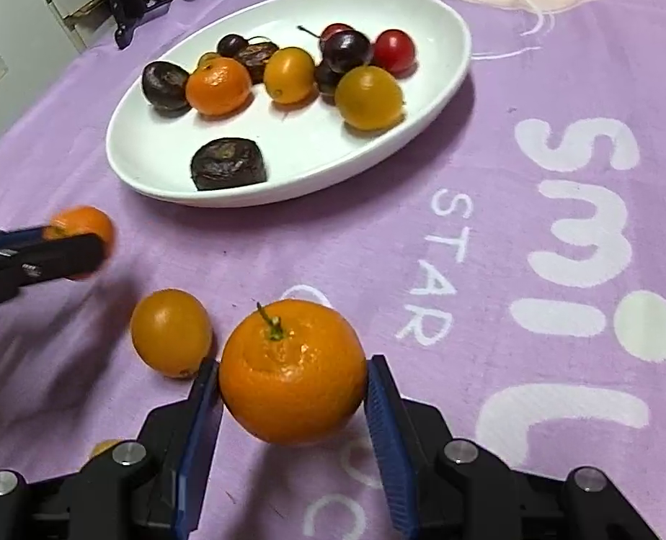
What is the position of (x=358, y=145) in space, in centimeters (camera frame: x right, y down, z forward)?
(1.5, -6.9, 23.8)

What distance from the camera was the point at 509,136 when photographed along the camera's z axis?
0.23 m

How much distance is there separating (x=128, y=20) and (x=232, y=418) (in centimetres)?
59.9

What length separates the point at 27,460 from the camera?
0.559 feet

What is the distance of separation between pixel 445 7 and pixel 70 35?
149.0cm

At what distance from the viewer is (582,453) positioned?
5.04 inches

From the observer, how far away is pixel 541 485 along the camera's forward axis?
76 mm

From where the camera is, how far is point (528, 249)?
0.18m

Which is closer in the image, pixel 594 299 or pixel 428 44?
pixel 594 299

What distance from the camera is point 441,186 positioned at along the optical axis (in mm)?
216

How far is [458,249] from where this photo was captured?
0.630 feet

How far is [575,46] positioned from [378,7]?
15.7 centimetres

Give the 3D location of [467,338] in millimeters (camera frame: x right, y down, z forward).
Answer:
(53, 27, 167)

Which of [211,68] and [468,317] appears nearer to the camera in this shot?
[468,317]

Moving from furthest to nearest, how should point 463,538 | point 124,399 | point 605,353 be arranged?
point 124,399 → point 605,353 → point 463,538

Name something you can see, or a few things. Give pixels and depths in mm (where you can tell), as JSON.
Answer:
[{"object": "white plate", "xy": [296, 162]}, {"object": "purple cloth", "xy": [628, 219], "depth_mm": 174}, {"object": "smaller mandarin", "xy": [85, 223], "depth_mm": 184}, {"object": "stemmed mandarin", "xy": [292, 371], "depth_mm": 105}]

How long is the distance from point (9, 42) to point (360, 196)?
1.45 m

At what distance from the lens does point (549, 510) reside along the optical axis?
0.07 metres
